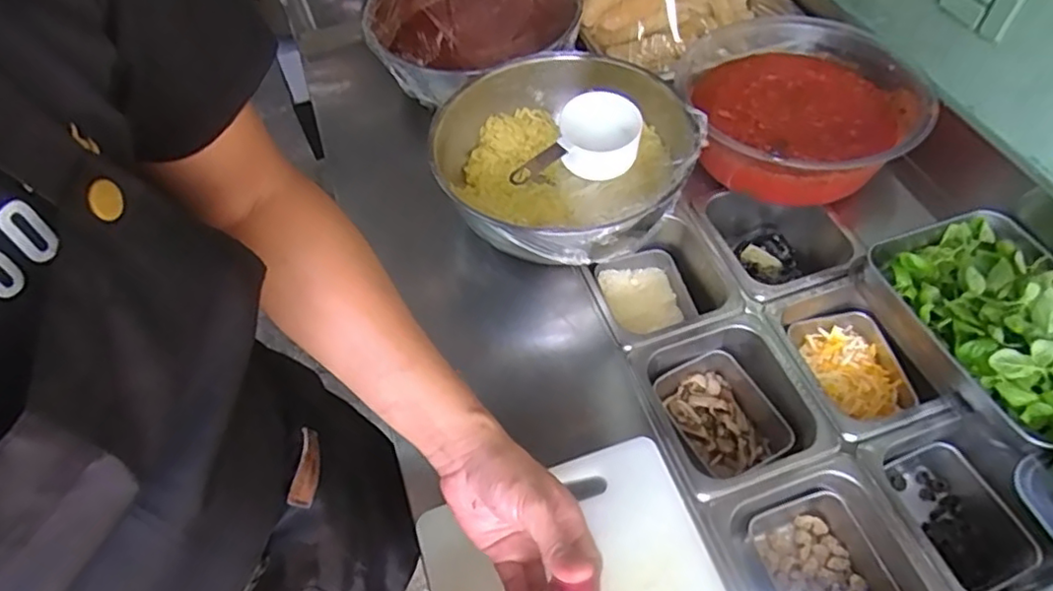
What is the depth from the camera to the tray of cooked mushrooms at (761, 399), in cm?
68.7
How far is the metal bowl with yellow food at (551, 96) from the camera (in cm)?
76.5
